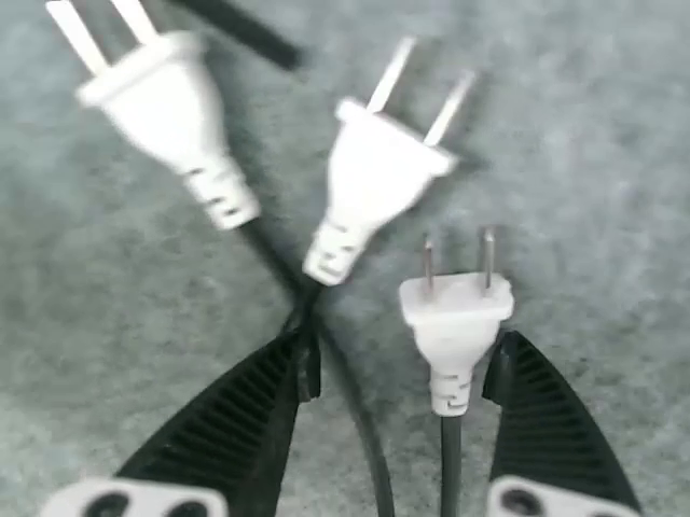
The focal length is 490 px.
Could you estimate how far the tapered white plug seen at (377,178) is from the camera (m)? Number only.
0.120
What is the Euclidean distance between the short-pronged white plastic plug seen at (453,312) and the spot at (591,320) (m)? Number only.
0.039
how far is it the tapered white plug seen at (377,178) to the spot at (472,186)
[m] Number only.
0.024
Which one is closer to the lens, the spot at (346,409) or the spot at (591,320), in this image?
spot at (591,320)
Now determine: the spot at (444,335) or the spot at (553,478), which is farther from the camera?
spot at (444,335)
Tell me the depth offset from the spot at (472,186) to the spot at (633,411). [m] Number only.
0.026
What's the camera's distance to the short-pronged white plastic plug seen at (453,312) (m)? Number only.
0.132
